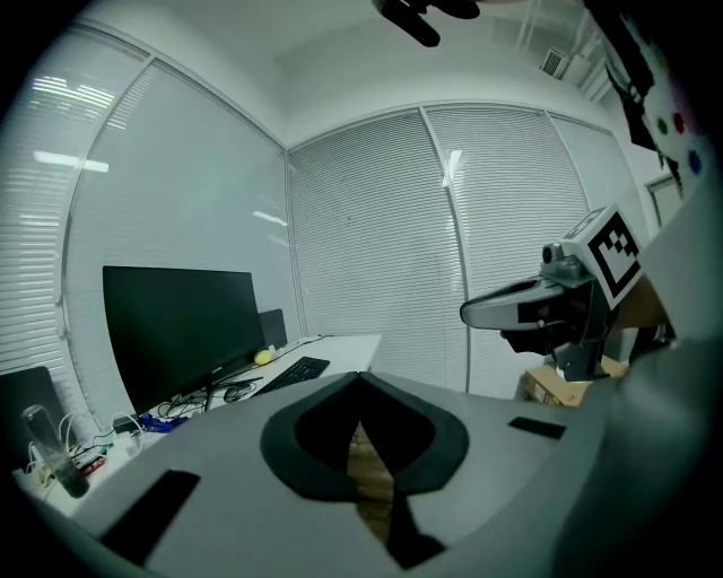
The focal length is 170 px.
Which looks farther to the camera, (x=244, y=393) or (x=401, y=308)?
(x=401, y=308)

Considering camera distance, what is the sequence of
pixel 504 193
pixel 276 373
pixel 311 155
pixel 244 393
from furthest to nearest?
pixel 311 155 → pixel 504 193 → pixel 276 373 → pixel 244 393

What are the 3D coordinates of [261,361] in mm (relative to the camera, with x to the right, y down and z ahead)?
(-483, 364, 741)

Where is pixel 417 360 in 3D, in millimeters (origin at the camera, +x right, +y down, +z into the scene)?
(385, 479, 1047)

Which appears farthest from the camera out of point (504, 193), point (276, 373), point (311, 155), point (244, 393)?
point (311, 155)

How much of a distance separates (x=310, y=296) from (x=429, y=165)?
1251mm

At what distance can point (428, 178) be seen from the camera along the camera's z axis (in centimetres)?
94.8

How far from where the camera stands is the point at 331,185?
1147mm

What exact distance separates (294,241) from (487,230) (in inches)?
53.12

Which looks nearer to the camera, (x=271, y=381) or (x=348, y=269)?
(x=271, y=381)

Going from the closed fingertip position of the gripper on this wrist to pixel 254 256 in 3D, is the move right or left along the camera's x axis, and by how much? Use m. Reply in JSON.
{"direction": "left", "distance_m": 0.636}

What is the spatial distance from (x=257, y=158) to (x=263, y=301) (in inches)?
40.00

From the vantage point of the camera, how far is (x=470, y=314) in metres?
0.16

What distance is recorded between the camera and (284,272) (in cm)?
116.7

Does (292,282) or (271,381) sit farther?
(292,282)

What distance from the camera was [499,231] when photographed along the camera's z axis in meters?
0.84

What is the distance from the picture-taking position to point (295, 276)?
1.26 metres

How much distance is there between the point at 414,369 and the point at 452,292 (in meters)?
0.56

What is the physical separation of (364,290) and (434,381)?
784 millimetres

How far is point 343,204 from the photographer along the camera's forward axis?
3.706 ft

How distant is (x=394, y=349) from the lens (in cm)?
108.6

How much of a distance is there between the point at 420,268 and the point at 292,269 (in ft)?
3.03

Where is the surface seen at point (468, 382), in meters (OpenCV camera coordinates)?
(0.732, 0.631, 0.948)

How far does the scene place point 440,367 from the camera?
3.308 feet

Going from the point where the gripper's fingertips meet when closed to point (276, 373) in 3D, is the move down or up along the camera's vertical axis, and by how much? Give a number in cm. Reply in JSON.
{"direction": "down", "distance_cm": 32.4}

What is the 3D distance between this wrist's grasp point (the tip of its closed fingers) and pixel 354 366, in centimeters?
63.2

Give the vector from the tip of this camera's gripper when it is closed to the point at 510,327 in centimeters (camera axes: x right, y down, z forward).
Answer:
(13.2, -1.7, 1.6)
